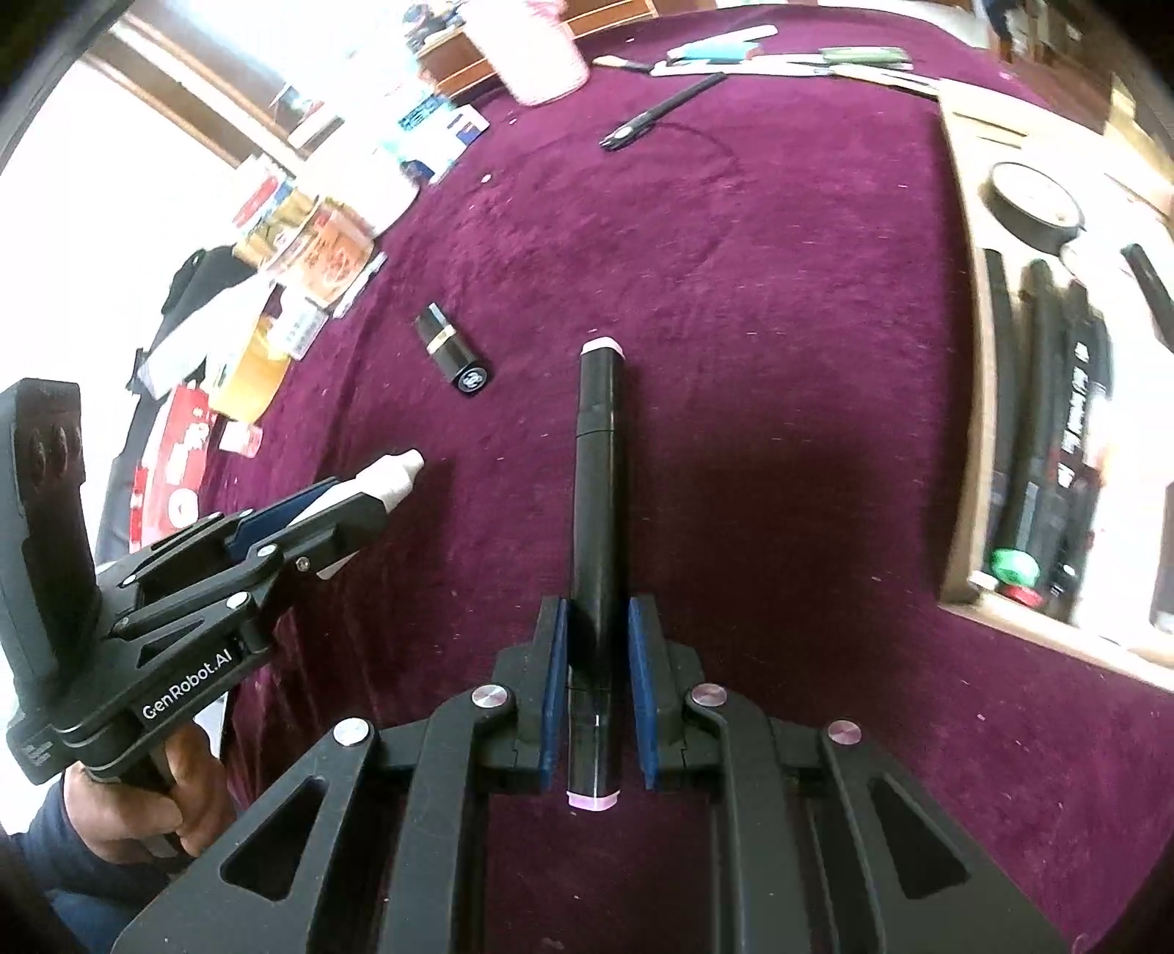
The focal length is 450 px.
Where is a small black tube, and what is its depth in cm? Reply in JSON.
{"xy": [596, 647], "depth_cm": 11.3}
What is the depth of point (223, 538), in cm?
13.8
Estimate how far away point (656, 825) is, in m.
0.12
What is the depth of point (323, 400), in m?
0.28
